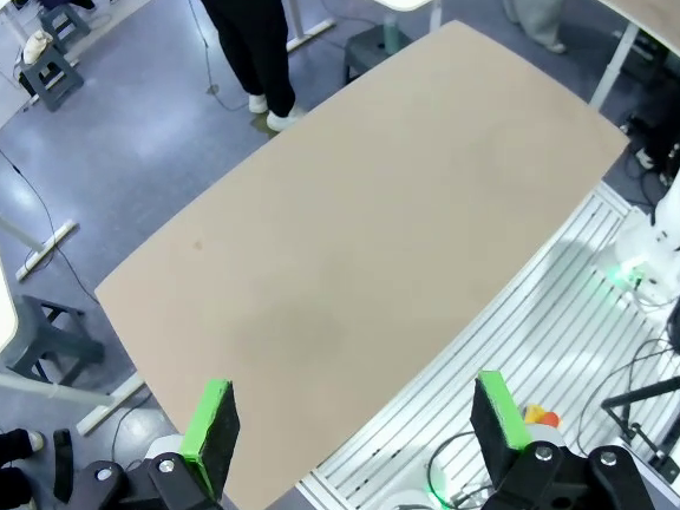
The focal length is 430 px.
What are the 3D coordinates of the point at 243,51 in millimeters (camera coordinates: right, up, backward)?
(-416, 873, -1668)

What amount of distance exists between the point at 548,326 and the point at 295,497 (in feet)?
3.85

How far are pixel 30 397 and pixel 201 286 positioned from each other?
5.736ft

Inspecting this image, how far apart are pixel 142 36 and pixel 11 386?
8.888ft

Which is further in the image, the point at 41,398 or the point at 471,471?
the point at 41,398

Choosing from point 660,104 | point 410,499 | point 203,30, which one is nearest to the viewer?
point 410,499

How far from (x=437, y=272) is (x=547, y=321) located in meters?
0.30

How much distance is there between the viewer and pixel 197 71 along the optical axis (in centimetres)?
241.6

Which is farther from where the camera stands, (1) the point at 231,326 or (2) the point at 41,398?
(2) the point at 41,398

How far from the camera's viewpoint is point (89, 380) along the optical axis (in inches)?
68.05

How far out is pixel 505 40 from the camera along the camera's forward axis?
2248 mm

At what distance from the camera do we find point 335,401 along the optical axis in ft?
2.37

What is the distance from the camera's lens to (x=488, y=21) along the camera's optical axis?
232.9 centimetres

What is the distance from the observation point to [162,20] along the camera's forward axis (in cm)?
277.0

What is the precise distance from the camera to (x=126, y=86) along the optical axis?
2481mm

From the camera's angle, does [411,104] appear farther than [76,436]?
No

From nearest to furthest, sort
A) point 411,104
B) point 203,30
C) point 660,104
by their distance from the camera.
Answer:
point 411,104 < point 660,104 < point 203,30

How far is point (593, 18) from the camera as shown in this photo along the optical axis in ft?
7.59

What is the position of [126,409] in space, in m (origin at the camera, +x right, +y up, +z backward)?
(-0.964, -0.683, -1.679)

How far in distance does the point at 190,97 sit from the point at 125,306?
1.86 metres

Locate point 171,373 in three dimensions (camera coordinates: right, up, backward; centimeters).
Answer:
(-33.0, -22.9, -77.2)

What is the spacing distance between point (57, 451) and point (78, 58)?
290.1 cm

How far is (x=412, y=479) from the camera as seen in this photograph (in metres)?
0.77
